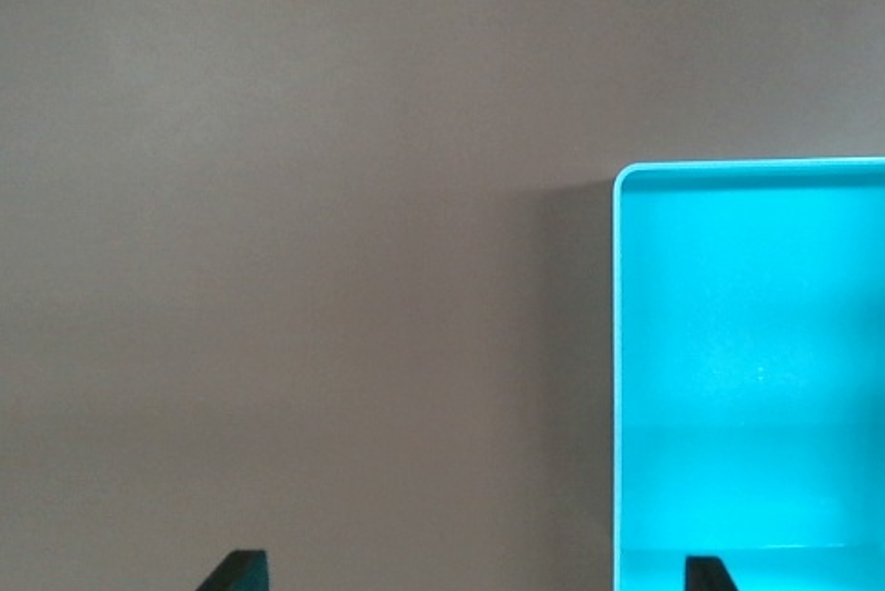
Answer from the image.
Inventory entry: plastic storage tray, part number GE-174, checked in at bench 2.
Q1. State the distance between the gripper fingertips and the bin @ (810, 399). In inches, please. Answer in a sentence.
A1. The bin @ (810, 399) is 17.5 in away.

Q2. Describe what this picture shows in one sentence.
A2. A bright blue, open rectangular container sits at the right on a plain grey-brown surface, with two dark gripper tips showing at the bottom edge.

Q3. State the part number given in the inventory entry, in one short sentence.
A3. The part number is GE-174.

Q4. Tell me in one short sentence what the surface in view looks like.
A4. It is a plain, smooth, grey-brown surface.

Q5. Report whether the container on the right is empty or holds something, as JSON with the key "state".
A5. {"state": "empty"}

